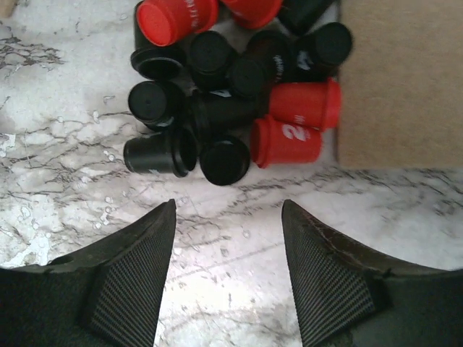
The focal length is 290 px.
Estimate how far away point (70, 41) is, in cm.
20.7
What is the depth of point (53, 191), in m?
0.217
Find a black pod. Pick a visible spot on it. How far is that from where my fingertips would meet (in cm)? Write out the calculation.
Where the fingertips would meet: pixel (222, 209), depth ≈ 14.9 cm
Black pod: pixel (265, 63), depth ≈ 16.7 cm
Ahead = object depth - fingertip depth = 16.7 - 14.9 = 1.8 cm
Right of the fingertips ≈ 2.5 cm
Down from the fingertips ≈ -8.4 cm
Straight-line distance = √(ahead² + right² + down²) = √(1.8² + 2.5² + (-8.4)²) = 8.9 cm
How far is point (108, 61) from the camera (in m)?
0.208
